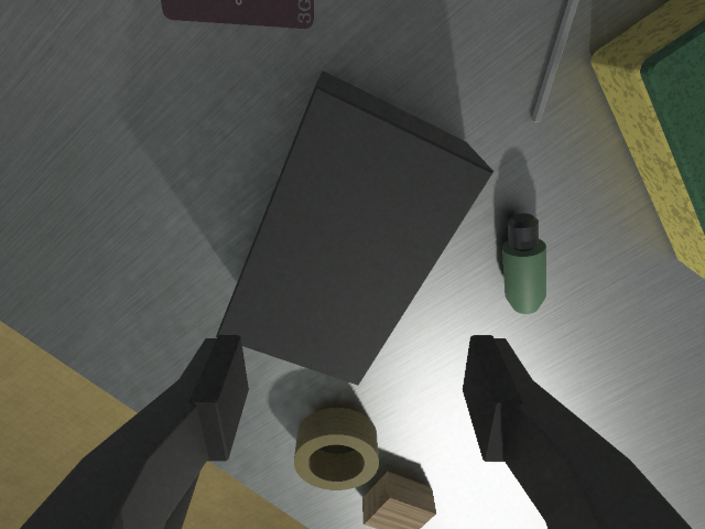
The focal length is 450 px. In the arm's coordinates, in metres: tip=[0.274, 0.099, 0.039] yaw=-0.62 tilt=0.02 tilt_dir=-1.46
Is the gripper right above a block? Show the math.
Block: at (398, 504)
Going straight down, the gripper lands at: (353, 294)
Offset right in the image: about 0.026 m
Offset up in the image: about -0.168 m
Image right, in the arm's axes = (cos(yaw), sin(yaw)) = (cos(-0.62), sin(-0.62)) = (0.814, -0.581)
Image up, in the arm's axes = (-sin(yaw), cos(yaw)) = (0.581, 0.814)
Move = offset right * image right + offset up * image up = 0.026 * (0.814, -0.581) + (-0.168) * (0.581, 0.814) = (-0.076, -0.152) m
New position = tip + move = (0.274, 0.099) + (-0.076, -0.152) = (0.198, -0.053) m
Distance to move = sqrt((-0.076)^2 + (-0.152)^2) = 0.170 m
Lined up (within 0.02 m)? 0.170 >= 0.02, so no
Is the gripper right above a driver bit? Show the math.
Driver bit: at (554, 60)
Going straight down, the gripper lands at: (353, 294)
Offset right in the image: about 0.075 m
Offset up in the image: about 0.078 m
Image right, in the arm's axes = (cos(yaw), sin(yaw)) = (cos(-0.62), sin(-0.62)) = (0.814, -0.581)
Image up, in the arm's axes = (-sin(yaw), cos(yaw)) = (0.581, 0.814)
Move = offset right * image right + offset up * image up = 0.075 * (0.814, -0.581) + 0.078 * (0.581, 0.814) = (0.106, 0.020) m
New position = tip + move = (0.274, 0.099) + (0.106, 0.020) = (0.380, 0.119) m
Distance to move = sqrt(0.106^2 + 0.020^2) = 0.108 m
Lined up (within 0.02 m)? 0.108 >= 0.02, so no
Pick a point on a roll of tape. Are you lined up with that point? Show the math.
Roll of tape: at (332, 464)
Going straight down, the gripper lands at: (353, 294)
Offset right in the image: about -0.014 m
Offset up in the image: about -0.144 m
Image right, in the arm's axes = (cos(yaw), sin(yaw)) = (cos(-0.62), sin(-0.62)) = (0.814, -0.581)
Image up, in the arm's axes = (-sin(yaw), cos(yaw)) = (0.581, 0.814)
Move = offset right * image right + offset up * image up = -0.014 * (0.814, -0.581) + (-0.144) * (0.581, 0.814) = (-0.095, -0.109) m
New position = tip + move = (0.274, 0.099) + (-0.095, -0.109) = (0.179, -0.010) m
Distance to move = sqrt((-0.095)^2 + (-0.109)^2) = 0.145 m
Lined up (within 0.02 m)? 0.145 >= 0.02, so no
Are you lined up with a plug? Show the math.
Plug: at (524, 265)
Going straight down, the gripper lands at: (353, 294)
Offset right in the image: about 0.074 m
Offset up in the image: about -0.002 m
Image right, in the arm's axes = (cos(yaw), sin(yaw)) = (cos(-0.62), sin(-0.62)) = (0.814, -0.581)
Image up, in the arm's axes = (-sin(yaw), cos(yaw)) = (0.581, 0.814)
Move = offset right * image right + offset up * image up = 0.074 * (0.814, -0.581) + (-0.002) * (0.581, 0.814) = (0.059, -0.045) m
New position = tip + move = (0.274, 0.099) + (0.059, -0.045) = (0.333, 0.054) m
Distance to move = sqrt(0.059^2 + (-0.045)^2) = 0.074 m
Lined up (within 0.02 m)? 0.074 >= 0.02, so no
